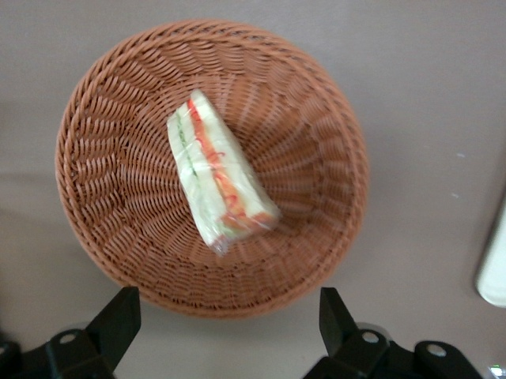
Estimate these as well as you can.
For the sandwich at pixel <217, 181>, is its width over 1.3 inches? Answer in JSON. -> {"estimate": true}
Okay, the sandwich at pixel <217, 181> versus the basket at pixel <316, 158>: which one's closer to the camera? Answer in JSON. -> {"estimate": "sandwich"}
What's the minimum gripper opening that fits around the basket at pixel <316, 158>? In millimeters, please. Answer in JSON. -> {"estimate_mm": 288}
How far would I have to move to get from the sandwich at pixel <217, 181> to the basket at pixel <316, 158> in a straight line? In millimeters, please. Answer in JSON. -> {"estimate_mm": 130}
